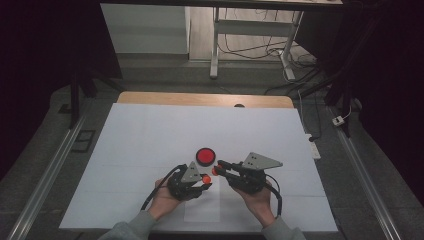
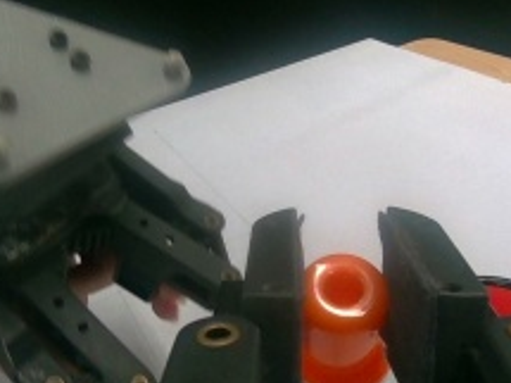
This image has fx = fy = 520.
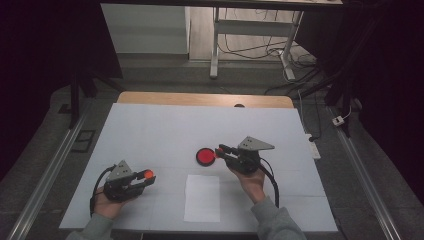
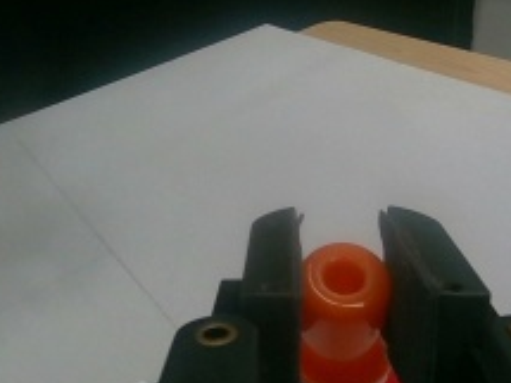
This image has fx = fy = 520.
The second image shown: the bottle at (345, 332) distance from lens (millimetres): 89
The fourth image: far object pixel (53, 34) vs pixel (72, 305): pixel (53, 34)
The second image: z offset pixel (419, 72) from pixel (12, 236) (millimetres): 368
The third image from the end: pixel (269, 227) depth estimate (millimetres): 97
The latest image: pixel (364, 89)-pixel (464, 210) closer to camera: pixel (464, 210)
